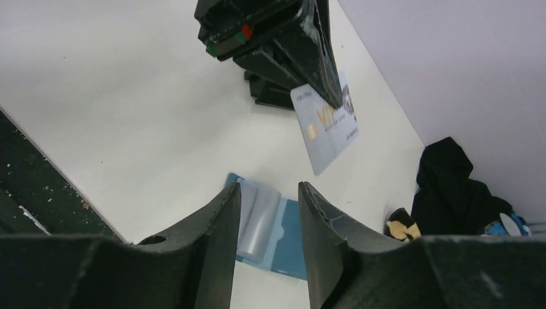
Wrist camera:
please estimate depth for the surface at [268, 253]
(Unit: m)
0.370 meters.
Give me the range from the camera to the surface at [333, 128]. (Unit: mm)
196 millimeters.
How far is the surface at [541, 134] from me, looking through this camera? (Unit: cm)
61.5 centimeters.
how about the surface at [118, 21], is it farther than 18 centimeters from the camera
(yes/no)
Yes.
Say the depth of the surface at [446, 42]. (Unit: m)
0.620 meters.
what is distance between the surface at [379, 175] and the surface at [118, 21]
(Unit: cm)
54.1 centimeters.
